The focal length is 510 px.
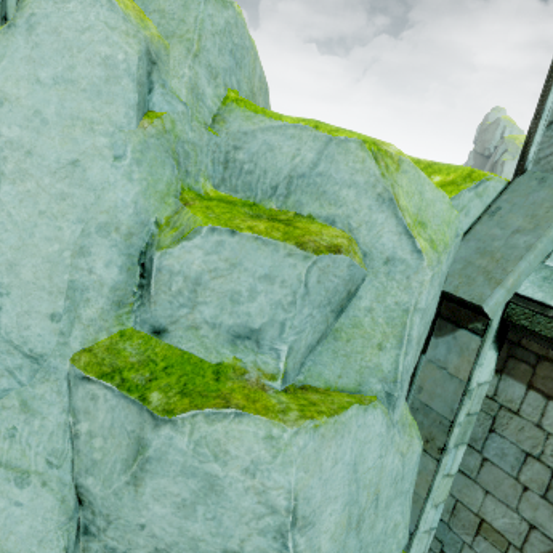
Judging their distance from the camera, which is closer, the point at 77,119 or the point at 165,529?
the point at 165,529

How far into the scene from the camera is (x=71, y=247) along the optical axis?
13.3 feet

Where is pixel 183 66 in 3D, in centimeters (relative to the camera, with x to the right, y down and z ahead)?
(-85, -189, 455)

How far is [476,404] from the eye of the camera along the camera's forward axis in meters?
5.94

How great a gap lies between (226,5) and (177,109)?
1.28 meters

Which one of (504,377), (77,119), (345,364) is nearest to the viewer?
(77,119)

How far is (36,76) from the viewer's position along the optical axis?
12.5ft

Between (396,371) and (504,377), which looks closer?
(396,371)

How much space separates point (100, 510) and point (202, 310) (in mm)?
1681

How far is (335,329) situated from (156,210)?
187 cm

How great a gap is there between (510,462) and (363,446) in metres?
2.27

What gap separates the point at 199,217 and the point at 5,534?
314 centimetres

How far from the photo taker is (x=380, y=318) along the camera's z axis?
15.3 feet

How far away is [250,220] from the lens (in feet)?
13.9

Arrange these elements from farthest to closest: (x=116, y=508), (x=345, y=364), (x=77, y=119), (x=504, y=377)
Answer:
1. (x=504, y=377)
2. (x=345, y=364)
3. (x=77, y=119)
4. (x=116, y=508)

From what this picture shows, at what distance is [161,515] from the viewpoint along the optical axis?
3.62 m

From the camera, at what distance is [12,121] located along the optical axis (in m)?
3.78

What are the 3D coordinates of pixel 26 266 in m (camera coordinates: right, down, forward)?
(-2.03, -0.08, 3.95)

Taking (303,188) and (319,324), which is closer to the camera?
(319,324)

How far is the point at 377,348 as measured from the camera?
464cm

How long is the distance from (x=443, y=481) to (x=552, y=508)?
110 cm

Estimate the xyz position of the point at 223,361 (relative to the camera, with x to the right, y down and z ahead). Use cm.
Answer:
(-43, 66, 396)

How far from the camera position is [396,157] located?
5.05 meters
